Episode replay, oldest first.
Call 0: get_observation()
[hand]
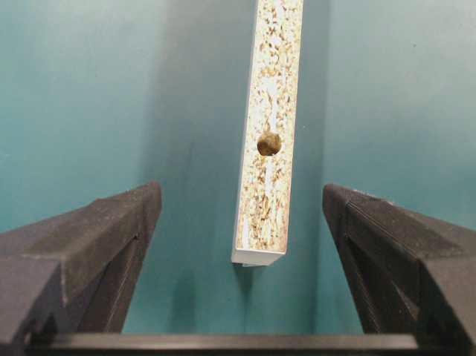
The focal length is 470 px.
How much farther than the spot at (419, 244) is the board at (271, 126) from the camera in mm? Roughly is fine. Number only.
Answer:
56
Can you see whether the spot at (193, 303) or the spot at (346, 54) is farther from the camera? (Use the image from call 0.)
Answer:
spot at (346, 54)
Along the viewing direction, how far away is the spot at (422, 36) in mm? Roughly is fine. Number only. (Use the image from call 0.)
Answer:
216
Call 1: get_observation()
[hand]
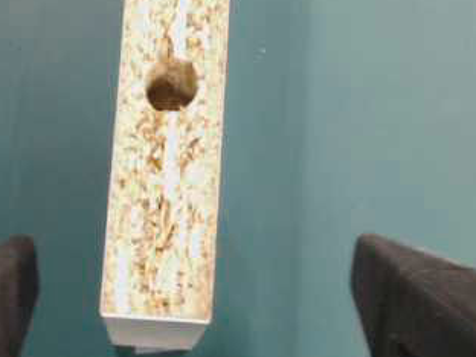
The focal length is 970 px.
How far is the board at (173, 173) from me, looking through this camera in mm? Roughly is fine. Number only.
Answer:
135
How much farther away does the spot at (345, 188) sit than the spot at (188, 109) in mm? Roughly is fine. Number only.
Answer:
53
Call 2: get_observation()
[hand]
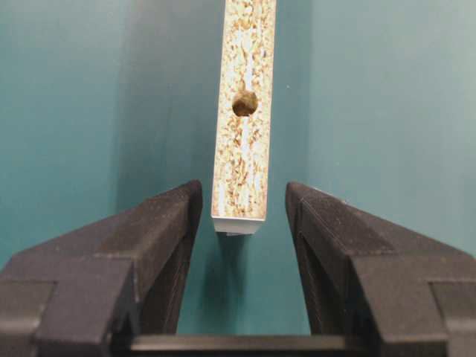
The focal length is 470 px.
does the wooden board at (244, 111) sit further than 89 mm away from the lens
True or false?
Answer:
True.
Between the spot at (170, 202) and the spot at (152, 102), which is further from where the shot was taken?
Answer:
spot at (152, 102)
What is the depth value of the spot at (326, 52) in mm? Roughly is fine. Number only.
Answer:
195
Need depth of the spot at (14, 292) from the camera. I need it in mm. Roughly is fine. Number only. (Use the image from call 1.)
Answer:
134
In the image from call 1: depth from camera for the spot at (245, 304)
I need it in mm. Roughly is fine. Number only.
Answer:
183
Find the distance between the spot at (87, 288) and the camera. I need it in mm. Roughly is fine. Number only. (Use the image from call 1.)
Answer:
180
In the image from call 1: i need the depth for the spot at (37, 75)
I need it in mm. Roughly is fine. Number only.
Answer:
188
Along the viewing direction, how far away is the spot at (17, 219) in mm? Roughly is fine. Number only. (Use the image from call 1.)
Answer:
181
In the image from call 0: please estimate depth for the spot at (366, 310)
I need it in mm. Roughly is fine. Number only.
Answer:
127
